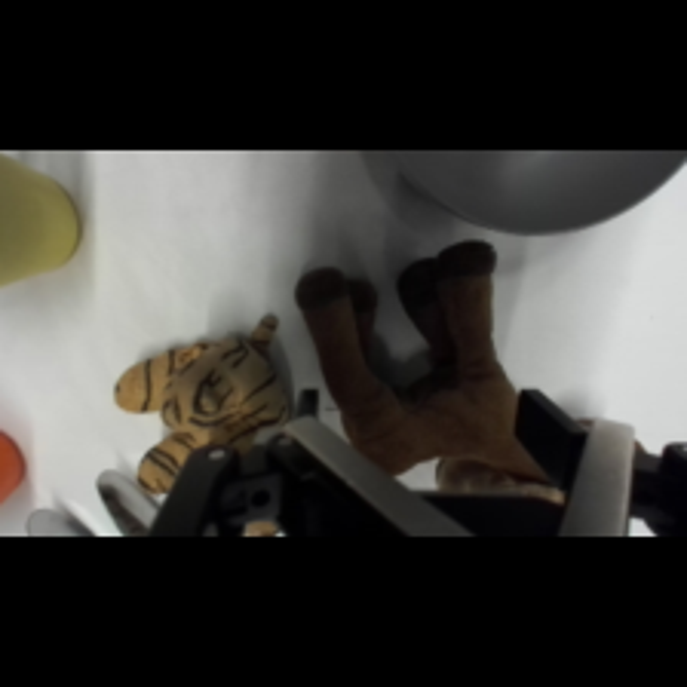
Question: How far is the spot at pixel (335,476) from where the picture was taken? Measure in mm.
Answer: 89 mm

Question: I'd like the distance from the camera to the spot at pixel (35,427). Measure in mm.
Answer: 244 mm

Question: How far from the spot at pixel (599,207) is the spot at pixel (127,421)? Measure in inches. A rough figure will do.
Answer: 12 in

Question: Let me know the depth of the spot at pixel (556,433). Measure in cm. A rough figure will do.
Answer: 12 cm

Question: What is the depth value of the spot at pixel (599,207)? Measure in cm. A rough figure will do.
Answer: 19 cm

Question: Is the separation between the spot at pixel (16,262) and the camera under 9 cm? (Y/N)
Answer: N

